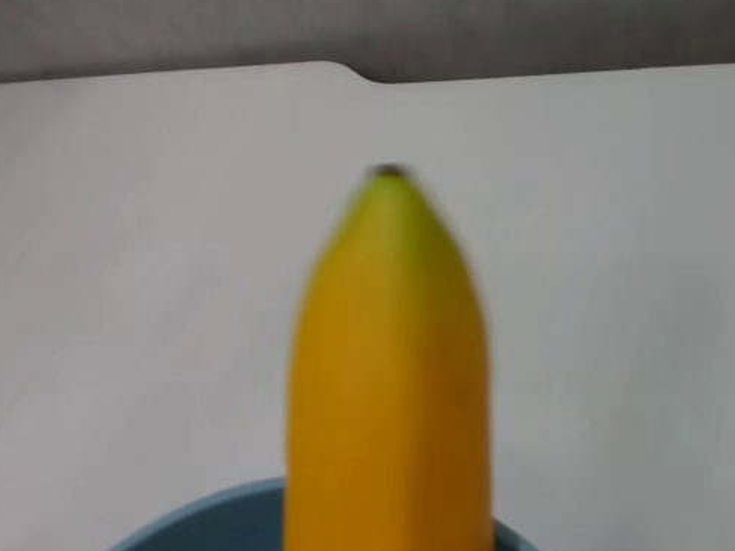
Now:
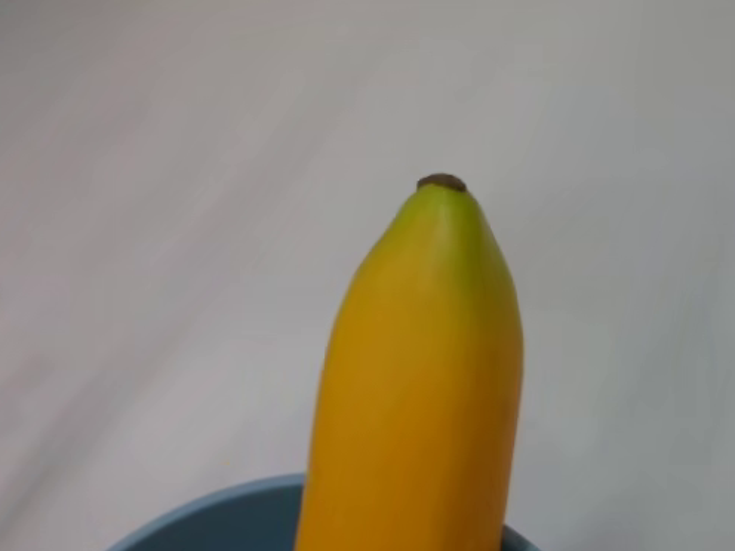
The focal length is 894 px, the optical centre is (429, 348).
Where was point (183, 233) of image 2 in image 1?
[47, 355]
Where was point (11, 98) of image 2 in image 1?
out of view
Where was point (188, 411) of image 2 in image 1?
[49, 523]
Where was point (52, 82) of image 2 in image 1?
out of view
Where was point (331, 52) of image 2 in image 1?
[184, 173]
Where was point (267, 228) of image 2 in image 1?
[126, 342]
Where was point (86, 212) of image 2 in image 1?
out of view
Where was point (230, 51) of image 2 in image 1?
[93, 181]
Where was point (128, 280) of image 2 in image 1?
out of view
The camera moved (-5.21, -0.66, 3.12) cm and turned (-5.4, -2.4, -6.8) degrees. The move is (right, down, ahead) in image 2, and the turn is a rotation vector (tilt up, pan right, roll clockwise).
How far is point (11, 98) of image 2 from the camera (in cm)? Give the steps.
In image 1: out of view, so can't triangulate
Depth ≈ 55.2 cm
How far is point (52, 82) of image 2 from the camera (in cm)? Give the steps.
In image 1: out of view, so can't triangulate
Depth ≈ 54.7 cm
